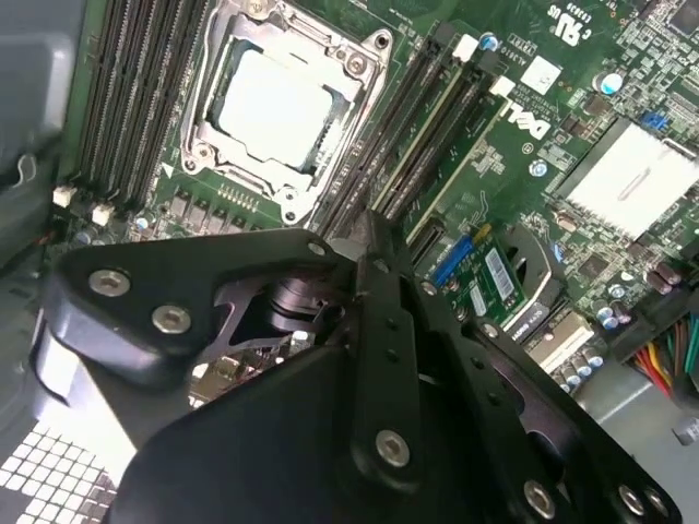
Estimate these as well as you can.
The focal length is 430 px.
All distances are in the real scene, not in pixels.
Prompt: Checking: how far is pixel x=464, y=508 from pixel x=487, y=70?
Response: 15.7 centimeters.

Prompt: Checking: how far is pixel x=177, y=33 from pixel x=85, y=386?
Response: 16.7 centimeters.

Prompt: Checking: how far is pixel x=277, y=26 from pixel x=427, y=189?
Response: 9.7 centimeters.

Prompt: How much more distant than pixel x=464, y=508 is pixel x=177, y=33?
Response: 11.8 centimeters.

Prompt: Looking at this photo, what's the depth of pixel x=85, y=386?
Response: 7.1 centimeters.

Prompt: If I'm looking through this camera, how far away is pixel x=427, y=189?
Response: 21.0 centimeters.

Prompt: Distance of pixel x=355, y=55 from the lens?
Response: 18.2 centimeters.

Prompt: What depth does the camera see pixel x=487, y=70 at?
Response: 17.0 centimeters.

